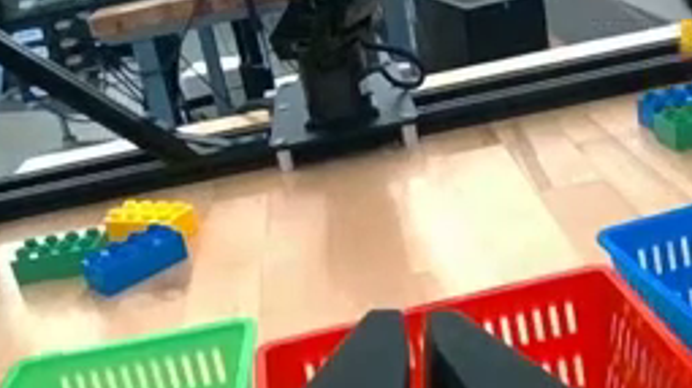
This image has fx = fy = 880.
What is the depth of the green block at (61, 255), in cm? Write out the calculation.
True span ≈ 6.5 cm
Endpoints: (12, 266), (99, 248)
Span in pixels = √((99 − 12)² + (266 − 248)²) = 89 px
Distance from the camera = focal length × true span / span in pixels = 880 × 6.5 / 89 = 64.3 cm
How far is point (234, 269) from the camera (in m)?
0.577
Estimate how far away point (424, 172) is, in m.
0.670
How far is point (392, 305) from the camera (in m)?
0.489
